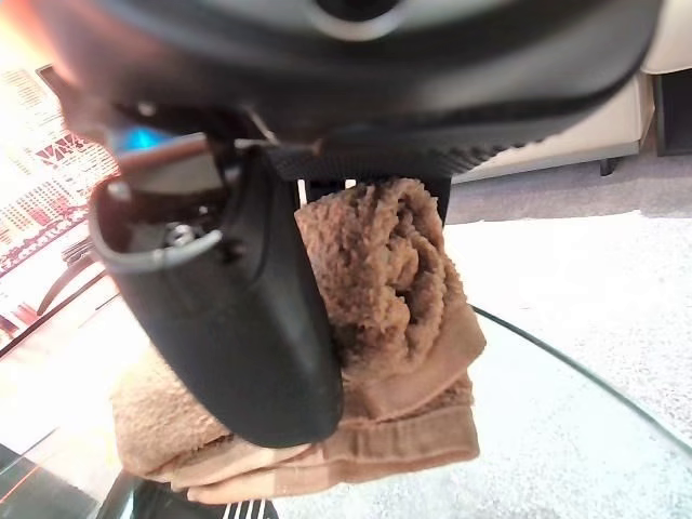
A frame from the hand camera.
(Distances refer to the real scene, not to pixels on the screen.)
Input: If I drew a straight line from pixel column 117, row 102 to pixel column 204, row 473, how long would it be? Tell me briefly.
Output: Around 11.5 cm, point to point.
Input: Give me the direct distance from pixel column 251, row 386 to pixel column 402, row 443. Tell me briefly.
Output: Looks like 5.4 cm.
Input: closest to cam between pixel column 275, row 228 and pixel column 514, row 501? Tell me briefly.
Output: Looks like pixel column 275, row 228.
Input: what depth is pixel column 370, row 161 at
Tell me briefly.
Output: Looks like 7.1 cm.
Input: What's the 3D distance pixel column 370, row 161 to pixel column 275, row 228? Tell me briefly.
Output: About 2.7 cm, straight-line.
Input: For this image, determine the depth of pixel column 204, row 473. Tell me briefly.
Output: Approximately 11.2 cm.
